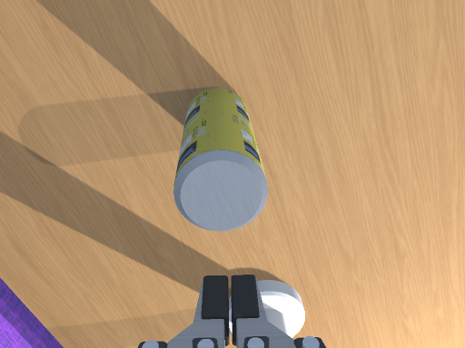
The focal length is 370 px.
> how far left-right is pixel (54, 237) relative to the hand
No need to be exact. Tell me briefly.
About 17 centimetres to the left.
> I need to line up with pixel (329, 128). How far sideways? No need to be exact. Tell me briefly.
Looks like 9 centimetres to the right.
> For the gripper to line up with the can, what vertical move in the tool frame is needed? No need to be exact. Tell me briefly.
Approximately 1 centimetre up.
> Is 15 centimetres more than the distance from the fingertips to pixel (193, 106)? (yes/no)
no
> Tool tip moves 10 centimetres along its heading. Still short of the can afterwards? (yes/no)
no
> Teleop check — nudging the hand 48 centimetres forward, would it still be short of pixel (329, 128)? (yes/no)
no
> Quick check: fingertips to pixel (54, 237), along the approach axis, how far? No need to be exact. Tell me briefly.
21 centimetres or so.
